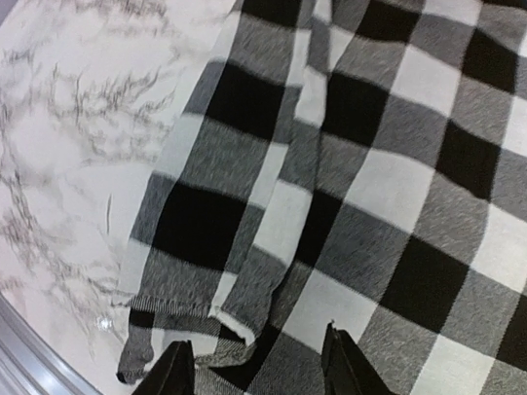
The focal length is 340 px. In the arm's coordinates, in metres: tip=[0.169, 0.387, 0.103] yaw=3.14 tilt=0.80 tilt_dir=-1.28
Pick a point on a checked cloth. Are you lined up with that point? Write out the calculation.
Checked cloth: pixel (358, 173)
Where the gripper would land, going straight down: (292, 326)
Gap right in the picture ≈ 0.041 m
Gap up in the picture ≈ 0.080 m
Picture right, in the arm's axes = (cos(yaw), sin(yaw)) = (cos(3.14), sin(3.14)) = (-1.000, 0.002)
Picture up, in the arm's axes = (-sin(yaw), cos(yaw)) = (-0.002, -1.000)
Move = gap right · picture right + gap up · picture up = 0.041 · (-1.000, 0.002) + 0.080 · (-0.002, -1.000) = (-0.041, -0.080) m
New position = tip + move = (0.169, 0.387) + (-0.041, -0.080) = (0.128, 0.307) m
Length of the move = √((-0.041)² + (-0.080)²) = 0.090 m
Lined up (within 0.02 m)? 0.090 ≥ 0.02, so no
